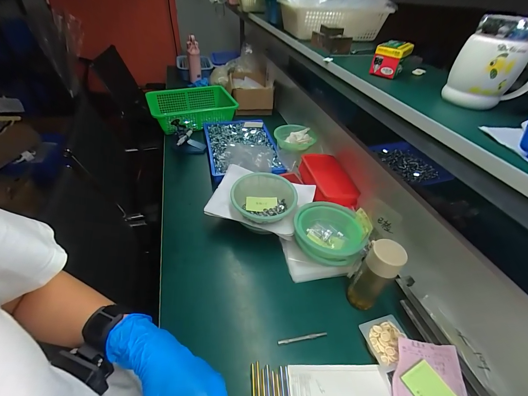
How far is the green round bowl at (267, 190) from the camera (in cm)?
74.1
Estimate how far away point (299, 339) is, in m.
0.547
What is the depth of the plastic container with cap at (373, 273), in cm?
56.5
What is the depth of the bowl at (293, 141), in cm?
97.2
